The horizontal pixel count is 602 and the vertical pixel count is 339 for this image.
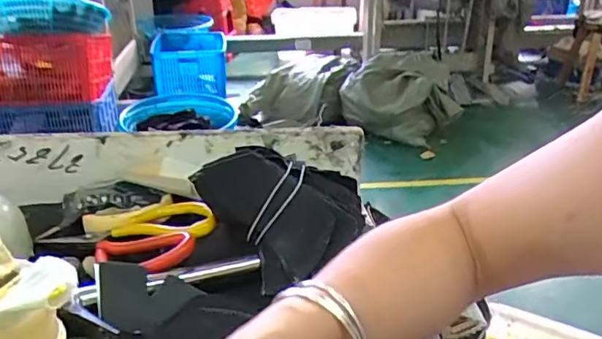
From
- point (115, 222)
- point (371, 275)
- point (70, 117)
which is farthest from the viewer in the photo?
point (70, 117)

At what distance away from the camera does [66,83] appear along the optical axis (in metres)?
2.461

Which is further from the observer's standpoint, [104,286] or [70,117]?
[70,117]

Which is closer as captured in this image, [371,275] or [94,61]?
[371,275]

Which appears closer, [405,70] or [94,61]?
[405,70]

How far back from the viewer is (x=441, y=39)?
8.612ft

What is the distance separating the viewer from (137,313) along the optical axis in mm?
432

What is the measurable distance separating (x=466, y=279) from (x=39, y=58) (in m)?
2.705

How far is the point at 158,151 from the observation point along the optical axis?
0.615 m

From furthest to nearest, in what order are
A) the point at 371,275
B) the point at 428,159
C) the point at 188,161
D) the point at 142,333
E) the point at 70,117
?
the point at 70,117 → the point at 428,159 → the point at 188,161 → the point at 142,333 → the point at 371,275

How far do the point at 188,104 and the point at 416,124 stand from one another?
3.448ft

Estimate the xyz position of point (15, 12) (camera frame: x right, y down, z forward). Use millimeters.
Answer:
(-1304, -720, 2491)

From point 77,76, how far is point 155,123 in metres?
0.406

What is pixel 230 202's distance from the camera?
1.597ft

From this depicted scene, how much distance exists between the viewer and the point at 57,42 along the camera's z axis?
2.583 meters

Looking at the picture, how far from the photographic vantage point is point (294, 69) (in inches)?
106.10

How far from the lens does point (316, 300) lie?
0.300 metres

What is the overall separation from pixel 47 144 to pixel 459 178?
1.817 m

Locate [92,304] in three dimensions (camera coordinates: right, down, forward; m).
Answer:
(-0.166, 0.107, 0.433)

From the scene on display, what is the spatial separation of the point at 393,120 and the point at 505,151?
571 millimetres

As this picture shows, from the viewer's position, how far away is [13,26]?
2584mm

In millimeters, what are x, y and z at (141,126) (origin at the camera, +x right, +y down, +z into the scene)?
(-729, -198, 2487)

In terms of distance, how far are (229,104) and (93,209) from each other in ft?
7.455
